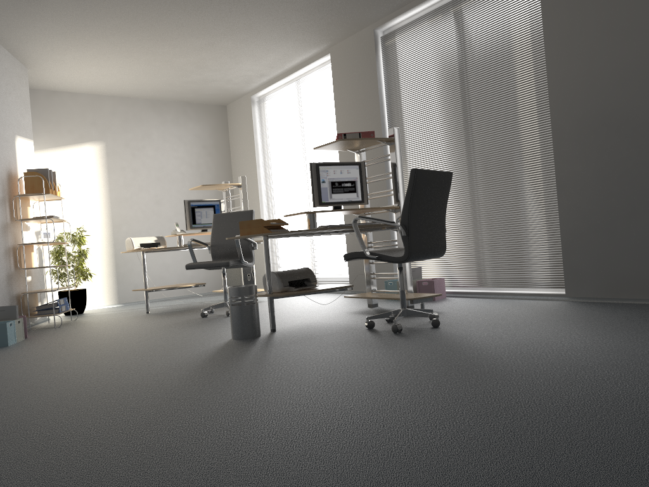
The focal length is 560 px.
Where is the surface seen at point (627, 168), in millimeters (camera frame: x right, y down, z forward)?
(2207, -548, 4099)

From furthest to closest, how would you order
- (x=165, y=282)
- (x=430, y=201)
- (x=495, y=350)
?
(x=165, y=282) > (x=430, y=201) > (x=495, y=350)

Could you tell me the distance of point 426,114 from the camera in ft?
18.8

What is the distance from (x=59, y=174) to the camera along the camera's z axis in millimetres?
7565

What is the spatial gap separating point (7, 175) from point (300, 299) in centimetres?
337

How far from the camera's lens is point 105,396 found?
260 cm

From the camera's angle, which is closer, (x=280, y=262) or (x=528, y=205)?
(x=528, y=205)

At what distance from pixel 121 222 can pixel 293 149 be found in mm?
2668

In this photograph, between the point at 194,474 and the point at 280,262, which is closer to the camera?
the point at 194,474

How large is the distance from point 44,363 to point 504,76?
169 inches

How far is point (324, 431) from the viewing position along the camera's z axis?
184 cm

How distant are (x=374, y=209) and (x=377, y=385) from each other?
2521mm

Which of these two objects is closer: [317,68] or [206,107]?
[317,68]

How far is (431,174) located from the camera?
3.68 meters

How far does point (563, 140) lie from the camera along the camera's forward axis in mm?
4480

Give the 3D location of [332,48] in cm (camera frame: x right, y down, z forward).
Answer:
(10, -235, 678)

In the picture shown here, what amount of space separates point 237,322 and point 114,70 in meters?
4.53

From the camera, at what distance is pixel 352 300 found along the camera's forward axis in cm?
600

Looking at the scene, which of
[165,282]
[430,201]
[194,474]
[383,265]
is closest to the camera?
[194,474]

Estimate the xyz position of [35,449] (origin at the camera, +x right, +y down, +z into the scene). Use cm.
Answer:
(-98, 70, 191)

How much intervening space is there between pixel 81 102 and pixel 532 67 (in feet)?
19.6

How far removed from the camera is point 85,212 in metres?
7.74

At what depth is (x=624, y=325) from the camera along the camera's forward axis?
3261 millimetres
